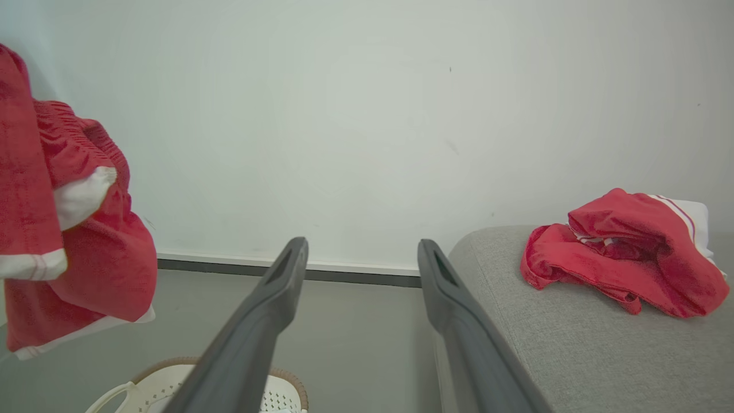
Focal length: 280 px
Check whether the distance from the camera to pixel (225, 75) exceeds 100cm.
no
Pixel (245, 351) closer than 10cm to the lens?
yes
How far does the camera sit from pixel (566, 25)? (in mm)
529
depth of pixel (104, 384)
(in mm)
572
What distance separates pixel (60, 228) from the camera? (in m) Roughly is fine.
0.17
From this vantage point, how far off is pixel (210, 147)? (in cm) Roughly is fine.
73
